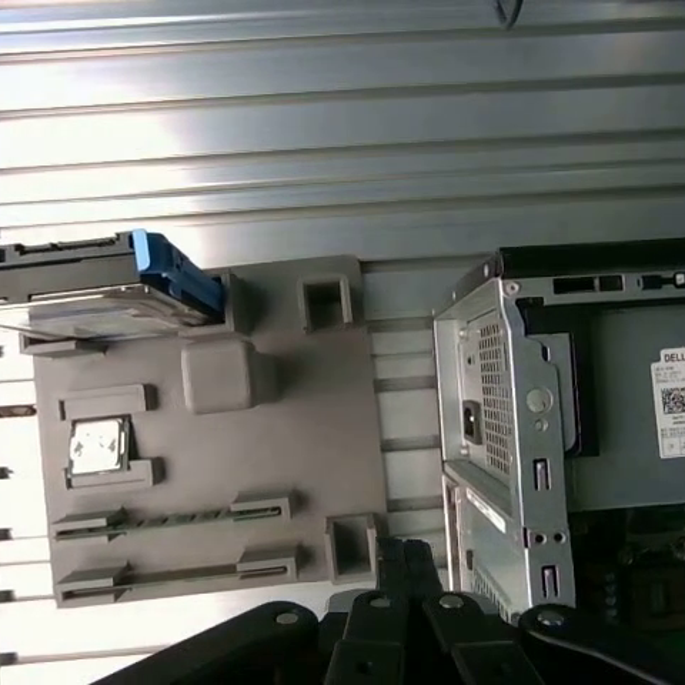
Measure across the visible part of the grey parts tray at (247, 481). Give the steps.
Real size ≈ 21.7 cm
Edges: (43, 453), (377, 414)
Apparent size = √((377 − 43)² + (453 − 414)²) = 336 px
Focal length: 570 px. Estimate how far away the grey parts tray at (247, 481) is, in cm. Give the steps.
Distance from the camera = focal length × real size ÷ apparent size = 570 × 21.7 ÷ 336 = 36.8 cm
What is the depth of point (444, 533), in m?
0.37
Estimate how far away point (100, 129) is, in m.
0.38
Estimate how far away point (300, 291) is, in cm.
33.2
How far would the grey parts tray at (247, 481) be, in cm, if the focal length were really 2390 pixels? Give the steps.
Distance from the camera = focal length × real size ÷ apparent size = 2390 × 21.7 ÷ 336 = 154.4 cm
